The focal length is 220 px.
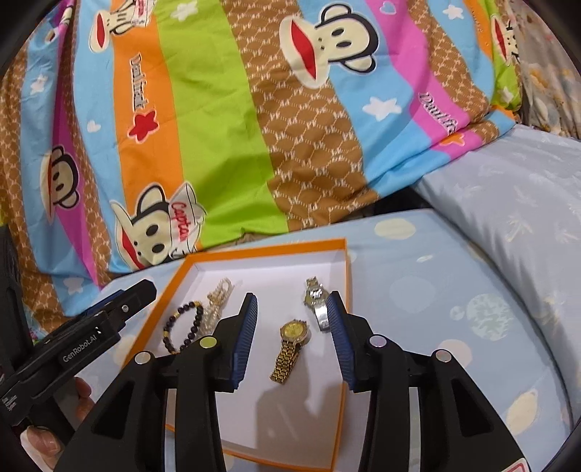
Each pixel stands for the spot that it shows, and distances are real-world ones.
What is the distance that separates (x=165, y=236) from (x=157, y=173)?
0.375 ft

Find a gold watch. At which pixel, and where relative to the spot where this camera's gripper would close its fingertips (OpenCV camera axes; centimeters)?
(291, 349), offset (-0.2, 4.8, 3.9)

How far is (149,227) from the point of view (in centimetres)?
35.0

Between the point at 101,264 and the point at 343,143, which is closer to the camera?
the point at 343,143

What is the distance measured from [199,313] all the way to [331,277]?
149 millimetres

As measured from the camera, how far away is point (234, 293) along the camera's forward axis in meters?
0.25

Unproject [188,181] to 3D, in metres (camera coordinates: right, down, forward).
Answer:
(-0.173, -0.105, 0.337)

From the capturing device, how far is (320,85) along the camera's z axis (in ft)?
1.05

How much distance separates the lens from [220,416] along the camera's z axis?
13.7 cm

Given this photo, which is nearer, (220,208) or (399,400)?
(399,400)

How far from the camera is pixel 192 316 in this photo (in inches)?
9.23

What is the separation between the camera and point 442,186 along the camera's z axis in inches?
9.45

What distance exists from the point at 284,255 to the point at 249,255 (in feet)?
0.14

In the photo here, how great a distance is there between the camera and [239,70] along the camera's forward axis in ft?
1.02

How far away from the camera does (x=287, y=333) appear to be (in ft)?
0.59

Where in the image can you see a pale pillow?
[508, 200]

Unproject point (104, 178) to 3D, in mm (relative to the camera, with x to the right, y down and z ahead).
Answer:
(-369, -129, 313)

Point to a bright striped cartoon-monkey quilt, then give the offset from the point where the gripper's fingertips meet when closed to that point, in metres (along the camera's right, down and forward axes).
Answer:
(218, 127), offset (-0.122, -0.229, 0.193)

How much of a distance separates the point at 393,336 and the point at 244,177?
30.2cm

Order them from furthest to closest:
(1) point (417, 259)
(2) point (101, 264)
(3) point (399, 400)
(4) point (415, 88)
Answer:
(2) point (101, 264) > (4) point (415, 88) > (1) point (417, 259) > (3) point (399, 400)
